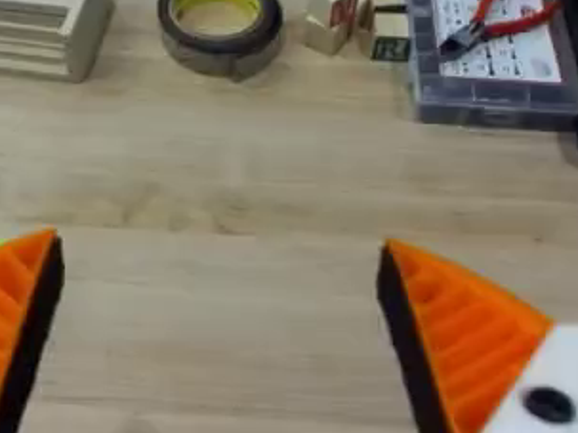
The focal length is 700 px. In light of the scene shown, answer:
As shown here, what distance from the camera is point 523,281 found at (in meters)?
0.523

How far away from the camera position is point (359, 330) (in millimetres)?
488

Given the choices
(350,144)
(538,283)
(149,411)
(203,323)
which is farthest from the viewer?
(350,144)

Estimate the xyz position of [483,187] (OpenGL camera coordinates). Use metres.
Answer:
(0.149, 0.022, -0.566)

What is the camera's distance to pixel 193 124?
1.893ft

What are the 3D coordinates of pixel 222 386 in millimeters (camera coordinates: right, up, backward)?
(-44, -112, -456)

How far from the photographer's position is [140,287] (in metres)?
0.490

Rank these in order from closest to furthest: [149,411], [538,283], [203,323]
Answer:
[149,411], [203,323], [538,283]

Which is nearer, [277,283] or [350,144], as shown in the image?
[277,283]

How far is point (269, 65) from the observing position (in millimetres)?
621

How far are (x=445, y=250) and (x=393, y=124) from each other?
12.3 centimetres

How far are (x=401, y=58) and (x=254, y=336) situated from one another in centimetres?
29.4

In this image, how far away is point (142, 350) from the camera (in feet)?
1.524

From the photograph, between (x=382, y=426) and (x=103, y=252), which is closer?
(x=382, y=426)

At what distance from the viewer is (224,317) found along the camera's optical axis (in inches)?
19.02

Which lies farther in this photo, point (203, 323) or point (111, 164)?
point (111, 164)

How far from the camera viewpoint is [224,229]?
1.715 ft

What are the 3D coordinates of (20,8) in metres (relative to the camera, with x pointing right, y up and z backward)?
(-0.227, 0.176, -0.567)

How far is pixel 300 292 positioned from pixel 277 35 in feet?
0.782

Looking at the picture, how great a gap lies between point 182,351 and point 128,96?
0.239m

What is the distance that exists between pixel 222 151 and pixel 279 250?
0.102m

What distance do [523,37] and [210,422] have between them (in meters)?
0.408

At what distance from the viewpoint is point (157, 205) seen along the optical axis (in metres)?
0.529
